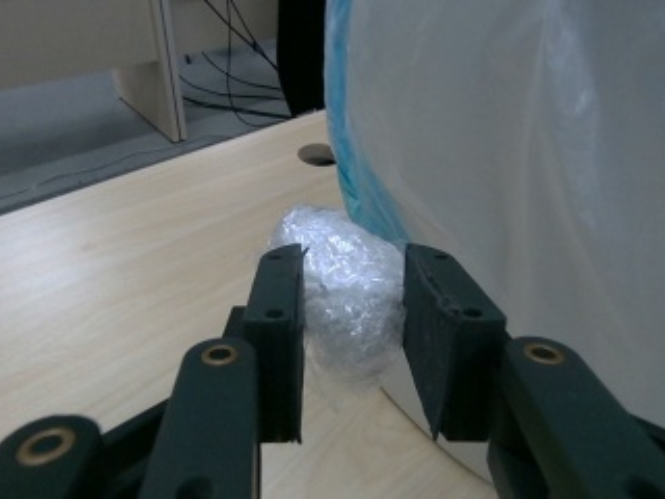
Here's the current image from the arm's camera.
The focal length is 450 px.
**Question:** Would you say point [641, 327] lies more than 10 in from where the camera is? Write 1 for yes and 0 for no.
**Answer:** 0

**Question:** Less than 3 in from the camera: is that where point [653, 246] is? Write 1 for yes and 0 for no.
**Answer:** 0

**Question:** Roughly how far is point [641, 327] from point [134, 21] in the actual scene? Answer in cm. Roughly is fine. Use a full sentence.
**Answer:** Taking depth into account, point [641, 327] and point [134, 21] are 162 cm apart.

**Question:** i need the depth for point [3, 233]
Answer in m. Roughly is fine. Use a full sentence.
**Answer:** Looking through the camera, point [3, 233] is about 0.35 m away.

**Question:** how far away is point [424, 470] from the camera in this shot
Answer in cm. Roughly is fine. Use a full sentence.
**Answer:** Point [424, 470] appears at a camera distance of 25 cm.

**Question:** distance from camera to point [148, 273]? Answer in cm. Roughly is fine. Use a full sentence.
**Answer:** Relative to the camera, point [148, 273] sits at a depth of 33 cm.

